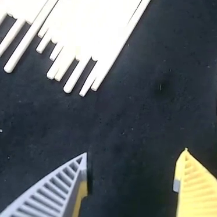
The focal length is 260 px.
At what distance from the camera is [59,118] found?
0.587 ft

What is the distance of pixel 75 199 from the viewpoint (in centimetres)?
10.5

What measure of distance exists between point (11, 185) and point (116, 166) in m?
0.07

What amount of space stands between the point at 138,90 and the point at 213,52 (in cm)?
6.4

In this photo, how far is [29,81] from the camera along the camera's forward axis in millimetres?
185

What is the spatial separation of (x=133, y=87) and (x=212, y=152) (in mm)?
69

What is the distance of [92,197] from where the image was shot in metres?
0.17

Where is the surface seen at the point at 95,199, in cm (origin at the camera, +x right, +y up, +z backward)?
(-0.8, -5.7, -16.6)

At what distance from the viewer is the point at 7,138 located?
173mm

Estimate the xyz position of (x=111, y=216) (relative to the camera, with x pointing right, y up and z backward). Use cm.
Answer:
(0.2, -6.7, -16.3)

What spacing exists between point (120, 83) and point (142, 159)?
2.17 inches

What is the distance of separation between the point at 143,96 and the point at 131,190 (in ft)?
0.21

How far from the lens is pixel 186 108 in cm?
18.7

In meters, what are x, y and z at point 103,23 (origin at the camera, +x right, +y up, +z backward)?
(-0.004, 0.064, -0.200)

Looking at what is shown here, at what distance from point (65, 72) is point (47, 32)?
0.110 ft

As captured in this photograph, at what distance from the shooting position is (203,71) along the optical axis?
19.6 centimetres

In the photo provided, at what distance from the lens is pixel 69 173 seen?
11.4 centimetres

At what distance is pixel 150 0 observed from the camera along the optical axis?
0.687 feet
